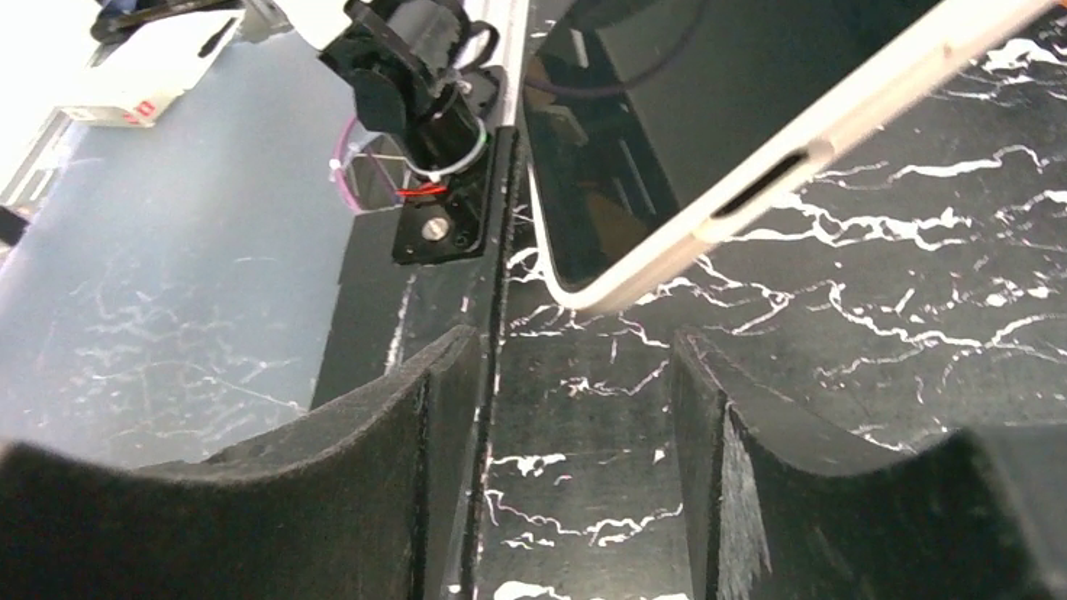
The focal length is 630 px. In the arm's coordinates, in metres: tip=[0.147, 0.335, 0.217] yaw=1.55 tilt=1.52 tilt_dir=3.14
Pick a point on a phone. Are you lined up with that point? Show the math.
Phone: at (763, 26)
Where the gripper would land if lowered vertically: (683, 537)
Error right in the image ≈ 0.048 m
Error up in the image ≈ 0.009 m
Image right, in the arm's axes = (cos(yaw), sin(yaw)) = (cos(1.55), sin(1.55)) = (0.021, 1.000)
Image up, in the arm's axes = (-sin(yaw), cos(yaw)) = (-1.000, 0.021)
Move = error right * image right + error up * image up = 0.048 * (0.021, 1.000) + 0.009 * (-1.000, 0.021) = (-0.008, 0.048) m
Goal = tip + move = (0.147, 0.335) + (-0.008, 0.048) = (0.139, 0.383) m
Distance to move = sqrt((-0.008)^2 + 0.048^2) = 0.049 m
Lined up (within 0.02 m)? 0.049 >= 0.02, so no
